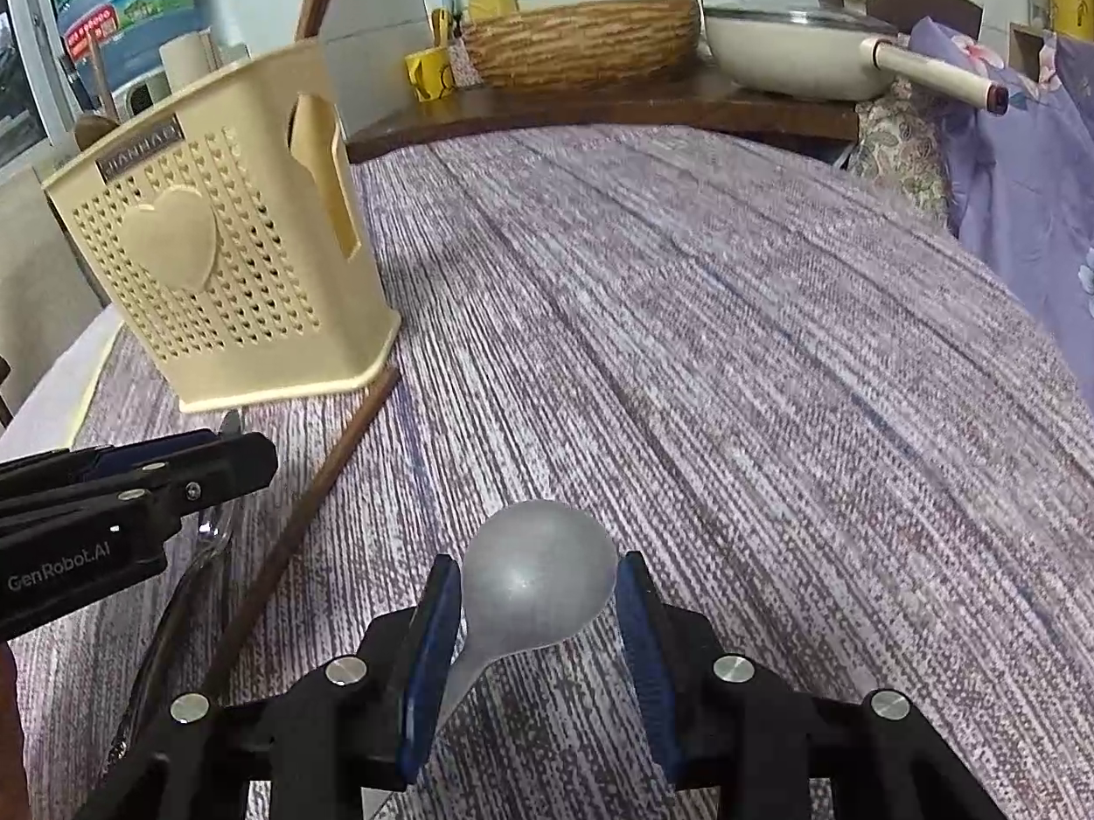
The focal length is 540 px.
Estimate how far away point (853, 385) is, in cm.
18.8
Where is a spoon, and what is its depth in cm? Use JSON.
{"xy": [537, 566], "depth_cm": 11.7}
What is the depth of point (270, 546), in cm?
18.0
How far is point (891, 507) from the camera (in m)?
0.147
